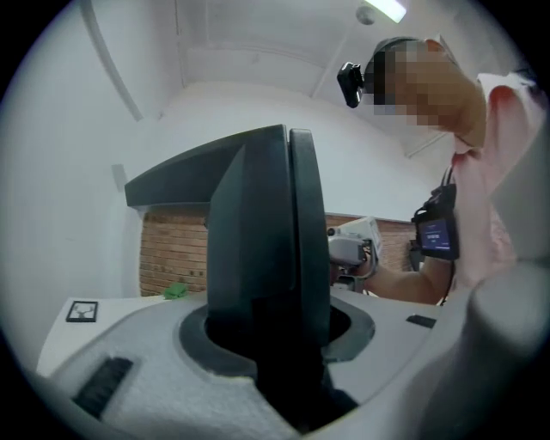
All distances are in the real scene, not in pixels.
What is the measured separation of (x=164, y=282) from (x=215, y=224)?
121.0 cm

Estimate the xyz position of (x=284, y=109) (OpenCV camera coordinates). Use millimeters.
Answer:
(97, -1208, 1176)

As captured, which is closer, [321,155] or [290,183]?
[290,183]

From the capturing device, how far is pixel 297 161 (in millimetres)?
71

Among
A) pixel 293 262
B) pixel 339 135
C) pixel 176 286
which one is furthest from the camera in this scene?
pixel 339 135

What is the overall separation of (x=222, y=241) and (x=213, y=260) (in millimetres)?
12

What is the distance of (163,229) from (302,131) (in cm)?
122.0

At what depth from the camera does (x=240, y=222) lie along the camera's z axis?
0.219 feet

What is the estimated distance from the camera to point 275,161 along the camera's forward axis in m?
0.070

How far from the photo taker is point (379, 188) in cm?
126.7

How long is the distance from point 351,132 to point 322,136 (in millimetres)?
554

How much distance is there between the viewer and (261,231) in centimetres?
6.4

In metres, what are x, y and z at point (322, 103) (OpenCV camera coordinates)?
(0.640, -1.560, 1.345)

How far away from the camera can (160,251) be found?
822mm

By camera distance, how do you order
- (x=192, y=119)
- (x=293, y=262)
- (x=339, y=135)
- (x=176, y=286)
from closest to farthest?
(x=293, y=262) → (x=176, y=286) → (x=192, y=119) → (x=339, y=135)

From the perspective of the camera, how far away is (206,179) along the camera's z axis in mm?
80

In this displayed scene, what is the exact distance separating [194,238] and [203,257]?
6.38 inches

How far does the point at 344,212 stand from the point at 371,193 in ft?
1.652

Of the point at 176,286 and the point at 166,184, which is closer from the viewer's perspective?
the point at 166,184

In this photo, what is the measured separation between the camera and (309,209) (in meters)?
0.064

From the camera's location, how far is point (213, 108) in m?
1.007

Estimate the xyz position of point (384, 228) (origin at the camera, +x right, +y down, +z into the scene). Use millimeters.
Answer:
(1373, 115, 1344)

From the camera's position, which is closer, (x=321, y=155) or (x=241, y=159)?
(x=241, y=159)
